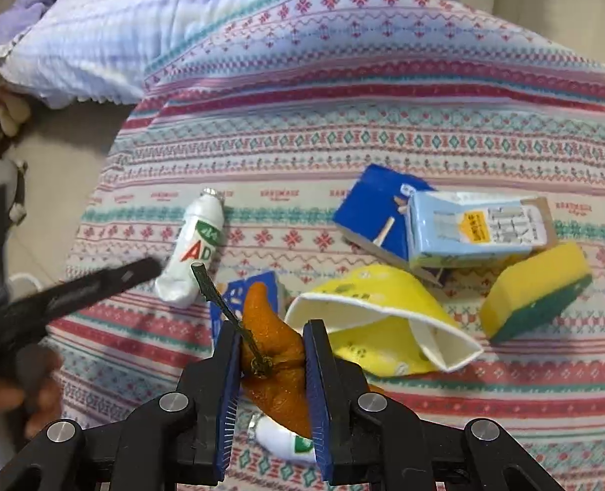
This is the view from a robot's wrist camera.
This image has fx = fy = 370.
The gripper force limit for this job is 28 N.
Query: Please report the distance between the lens and point x=476, y=432.
Result: 2 in.
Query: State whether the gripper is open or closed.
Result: Closed around an object
Query: Of point x=47, y=11 and point x=356, y=142, which sits deeper in the scene?
Result: Point x=47, y=11.
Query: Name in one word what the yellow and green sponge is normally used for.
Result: Cleaning
Query: depth of the point at x=278, y=360
Result: 4 in.
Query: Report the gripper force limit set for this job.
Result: The gripper force limit is 28 N.
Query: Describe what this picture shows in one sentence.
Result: A black gripper holds a wrinkled orange item with a dark stem above a patterned cloth scattered with small boxes, white bottles, a crumpled yellow paper cup and a sponge.
